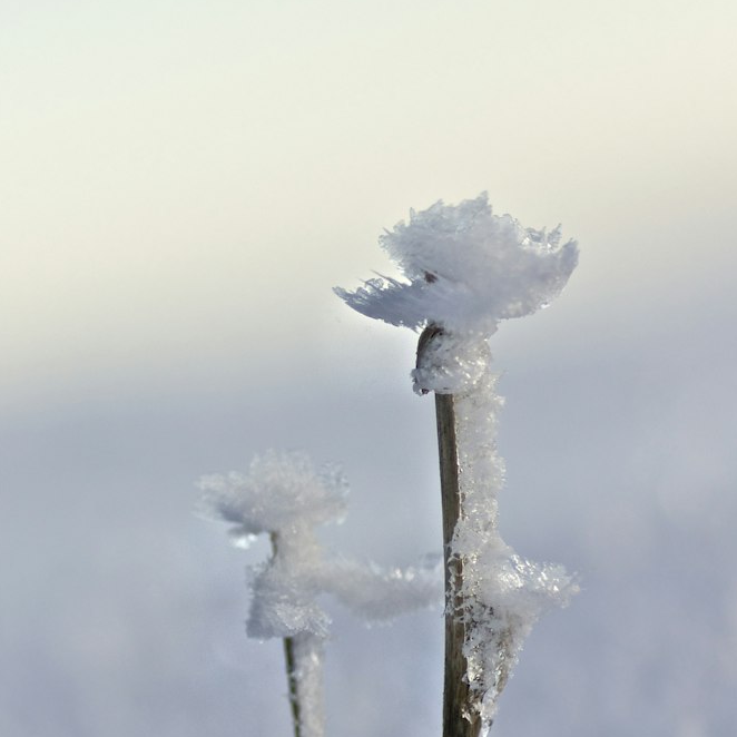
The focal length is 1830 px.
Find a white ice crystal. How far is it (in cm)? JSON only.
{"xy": [464, 271], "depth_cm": 17.1}
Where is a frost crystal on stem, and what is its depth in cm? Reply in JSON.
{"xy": [478, 562], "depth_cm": 17.4}
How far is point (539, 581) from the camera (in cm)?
17.5
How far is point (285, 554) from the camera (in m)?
0.20
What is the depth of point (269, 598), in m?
0.19
